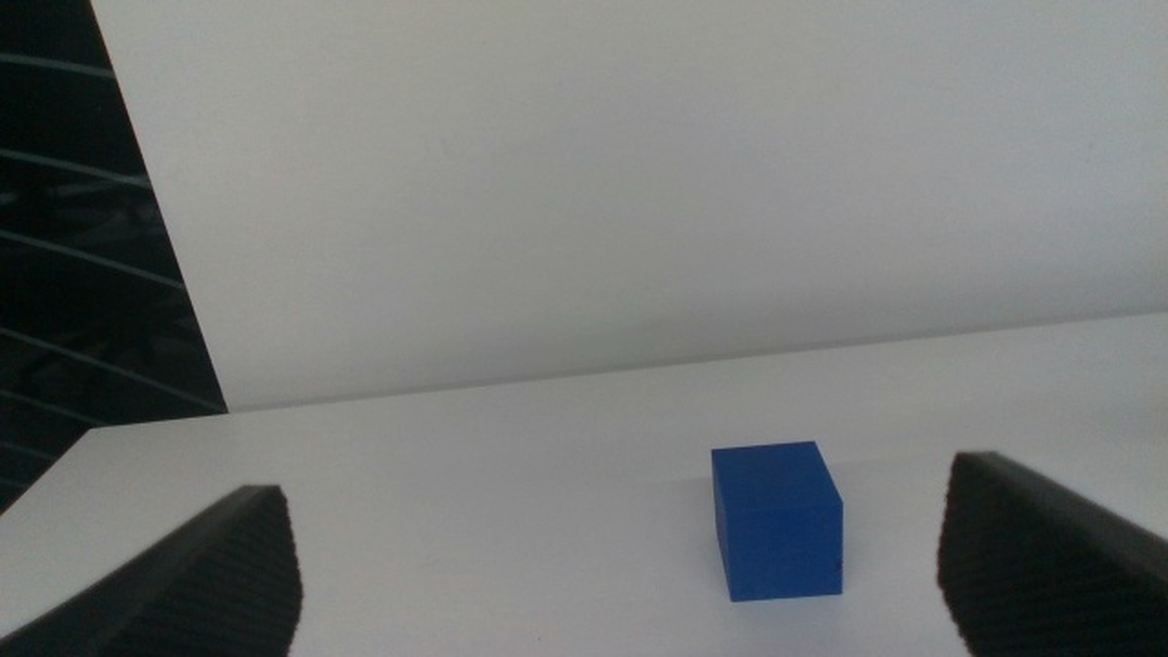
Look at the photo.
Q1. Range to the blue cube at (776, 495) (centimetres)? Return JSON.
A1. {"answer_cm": 35.9}

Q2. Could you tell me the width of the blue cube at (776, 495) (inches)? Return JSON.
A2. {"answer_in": 2.1}

